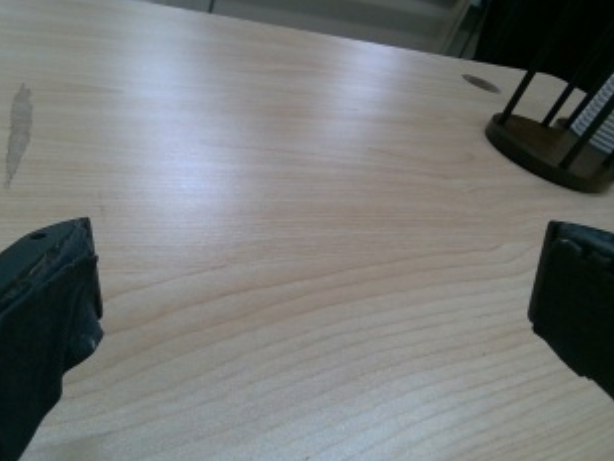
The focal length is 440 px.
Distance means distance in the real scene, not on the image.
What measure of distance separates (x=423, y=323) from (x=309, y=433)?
0.074 metres

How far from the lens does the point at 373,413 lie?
0.143 m

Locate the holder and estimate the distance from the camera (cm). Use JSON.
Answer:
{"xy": [548, 154], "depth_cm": 36.4}

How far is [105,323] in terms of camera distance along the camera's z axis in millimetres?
135

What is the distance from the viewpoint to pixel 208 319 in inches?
5.88

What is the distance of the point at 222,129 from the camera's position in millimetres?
253

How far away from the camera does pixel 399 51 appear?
1.779ft

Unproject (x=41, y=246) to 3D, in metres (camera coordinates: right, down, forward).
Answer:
(-0.043, 0.003, 0.067)

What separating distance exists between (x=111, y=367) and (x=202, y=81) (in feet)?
0.739

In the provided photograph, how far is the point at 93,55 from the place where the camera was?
0.275m

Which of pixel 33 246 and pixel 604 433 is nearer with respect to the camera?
pixel 33 246

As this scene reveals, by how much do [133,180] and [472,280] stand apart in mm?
167

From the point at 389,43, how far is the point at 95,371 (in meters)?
1.934

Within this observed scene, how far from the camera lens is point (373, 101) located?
372 millimetres

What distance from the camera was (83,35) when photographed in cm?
29.6

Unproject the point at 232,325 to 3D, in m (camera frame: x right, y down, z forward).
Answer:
(-0.026, 0.033, 0.151)

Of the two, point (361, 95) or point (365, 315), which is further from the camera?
point (361, 95)

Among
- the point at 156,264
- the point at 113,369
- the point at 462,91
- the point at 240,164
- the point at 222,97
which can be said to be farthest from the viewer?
the point at 462,91
